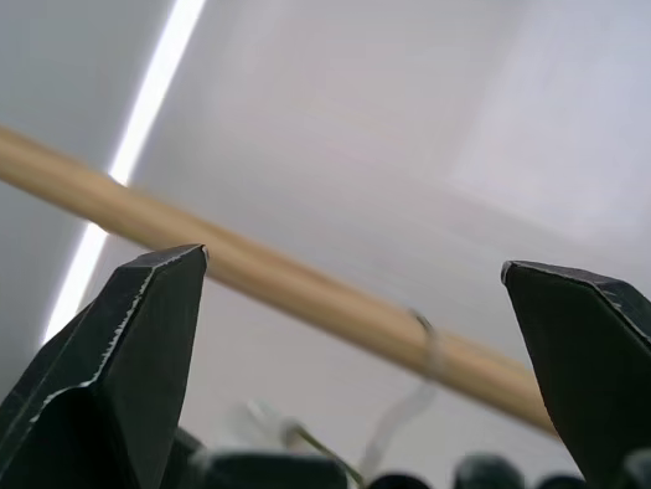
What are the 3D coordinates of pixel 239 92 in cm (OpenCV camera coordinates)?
(-15.2, -27.2, 87.2)

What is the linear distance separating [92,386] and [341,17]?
2.869 ft

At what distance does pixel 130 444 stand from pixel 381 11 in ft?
2.850

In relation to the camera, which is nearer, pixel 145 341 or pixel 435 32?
pixel 145 341

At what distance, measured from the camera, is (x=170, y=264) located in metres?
0.081

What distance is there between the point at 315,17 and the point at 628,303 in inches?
34.23

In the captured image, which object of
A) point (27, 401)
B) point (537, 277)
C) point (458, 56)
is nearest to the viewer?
point (27, 401)

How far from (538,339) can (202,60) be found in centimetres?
89.6

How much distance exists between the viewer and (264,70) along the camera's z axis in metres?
0.862

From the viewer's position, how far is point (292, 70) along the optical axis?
33.54 inches

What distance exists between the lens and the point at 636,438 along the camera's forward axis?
6.7 cm

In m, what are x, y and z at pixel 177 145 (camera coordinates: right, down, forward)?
(-0.266, -0.179, 0.883)

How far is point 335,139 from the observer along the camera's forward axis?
83.4cm

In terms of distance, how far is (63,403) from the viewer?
0.058 m

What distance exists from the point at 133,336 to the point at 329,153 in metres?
0.788

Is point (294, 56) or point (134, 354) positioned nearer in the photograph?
point (134, 354)

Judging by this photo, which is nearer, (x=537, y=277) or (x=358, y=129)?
(x=537, y=277)

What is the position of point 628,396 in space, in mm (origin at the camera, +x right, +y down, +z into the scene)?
(42, 21, 69)

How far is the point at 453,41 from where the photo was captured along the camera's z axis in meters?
0.801

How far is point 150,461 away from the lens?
0.228 feet

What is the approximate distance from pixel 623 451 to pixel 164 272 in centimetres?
7.2

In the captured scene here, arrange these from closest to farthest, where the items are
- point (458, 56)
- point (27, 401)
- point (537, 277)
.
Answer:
point (27, 401)
point (537, 277)
point (458, 56)

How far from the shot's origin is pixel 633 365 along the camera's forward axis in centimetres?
6.8
